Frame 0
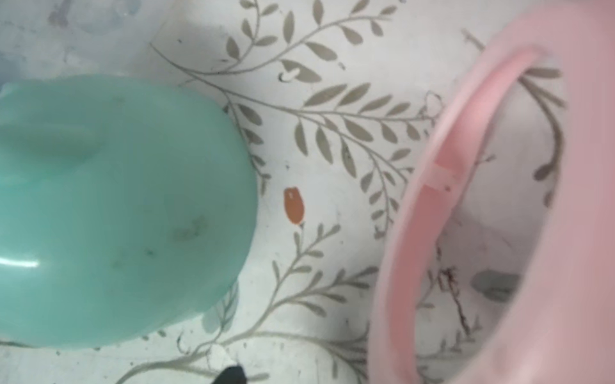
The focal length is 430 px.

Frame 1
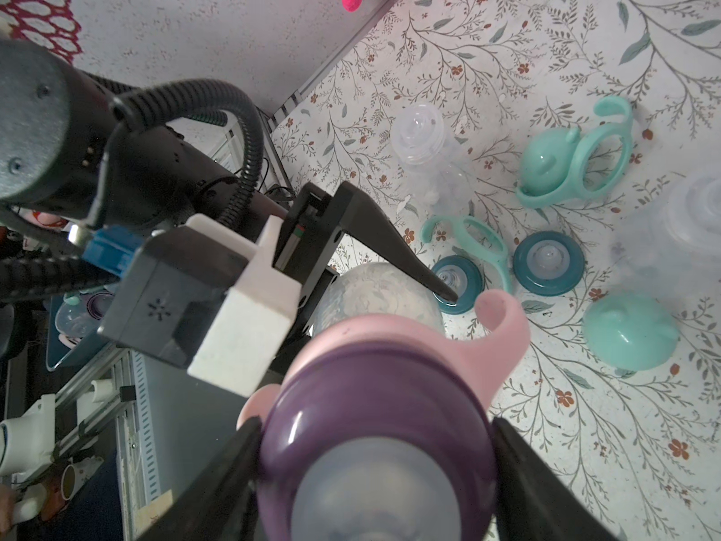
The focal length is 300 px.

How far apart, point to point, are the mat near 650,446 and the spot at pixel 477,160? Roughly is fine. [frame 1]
approximately 33 cm

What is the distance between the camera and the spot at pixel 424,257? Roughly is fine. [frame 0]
approximately 10 cm

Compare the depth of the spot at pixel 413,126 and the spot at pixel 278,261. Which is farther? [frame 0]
the spot at pixel 278,261

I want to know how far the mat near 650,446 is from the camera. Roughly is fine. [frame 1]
approximately 26 cm

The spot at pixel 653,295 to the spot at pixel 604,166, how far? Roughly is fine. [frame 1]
approximately 14 cm

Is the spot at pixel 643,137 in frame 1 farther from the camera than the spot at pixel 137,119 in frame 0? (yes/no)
yes

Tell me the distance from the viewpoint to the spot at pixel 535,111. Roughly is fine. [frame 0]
approximately 9 cm

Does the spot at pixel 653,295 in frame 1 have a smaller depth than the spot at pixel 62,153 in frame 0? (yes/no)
no

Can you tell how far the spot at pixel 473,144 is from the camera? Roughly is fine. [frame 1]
approximately 40 cm

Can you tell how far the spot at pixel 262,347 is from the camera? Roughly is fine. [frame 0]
approximately 13 cm

